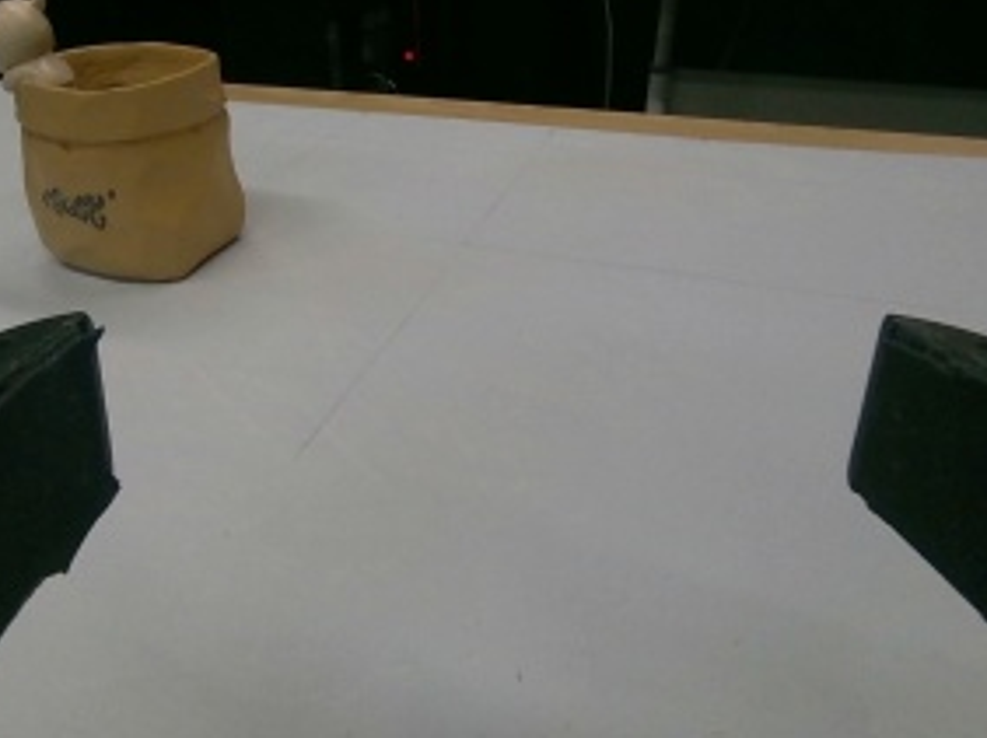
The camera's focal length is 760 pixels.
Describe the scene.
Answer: A tan, bag-like container with a folded rim stands at the left of a pale surface with a light brown edge, with a pale rounded object partly visible by its rim. Two dark gripper fingers reach in from the left and right sides. The background is mostly dark, with a small red light.
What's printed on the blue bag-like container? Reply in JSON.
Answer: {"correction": "The bag-like container is tan, not blue", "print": "small dark decorative lettering"}
What gripper opening do I need for the pot at (x=131, y=162)? Measure in centimetres. Number only.
Answer: 7.7
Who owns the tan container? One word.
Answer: Unknown
